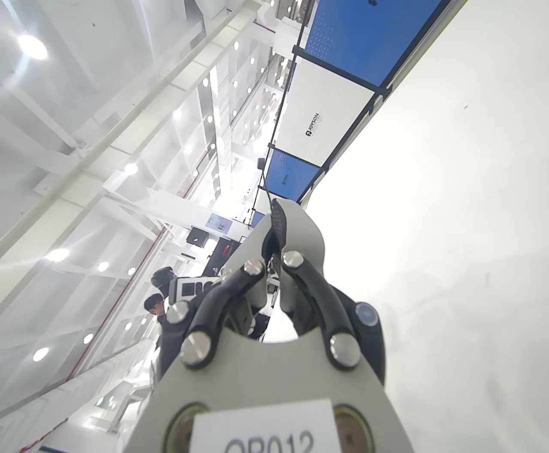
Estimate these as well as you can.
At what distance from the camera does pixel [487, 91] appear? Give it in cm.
~18.9 centimeters.
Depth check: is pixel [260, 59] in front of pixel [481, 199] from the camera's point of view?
No.
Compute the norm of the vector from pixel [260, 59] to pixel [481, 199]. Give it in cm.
~1200.8 centimeters.
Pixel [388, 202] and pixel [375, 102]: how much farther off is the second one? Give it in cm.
~202.1 centimeters.
